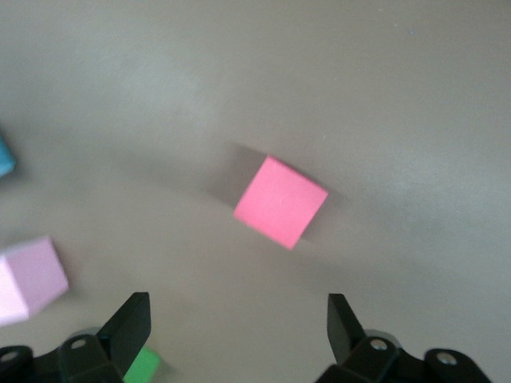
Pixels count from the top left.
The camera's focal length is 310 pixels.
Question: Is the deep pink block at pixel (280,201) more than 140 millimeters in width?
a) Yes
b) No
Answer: b) No

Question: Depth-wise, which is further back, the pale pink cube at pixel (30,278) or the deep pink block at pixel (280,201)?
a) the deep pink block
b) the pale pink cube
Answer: b) the pale pink cube

